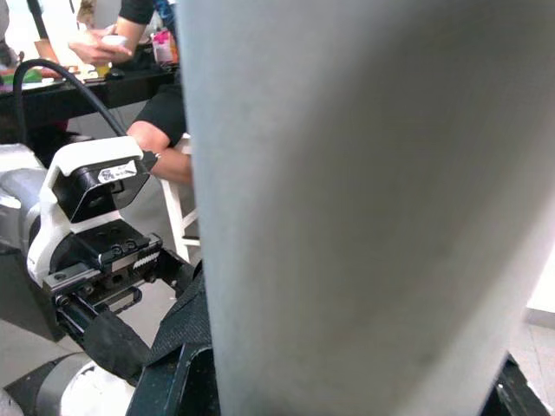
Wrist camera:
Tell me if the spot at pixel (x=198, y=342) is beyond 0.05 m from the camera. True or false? true
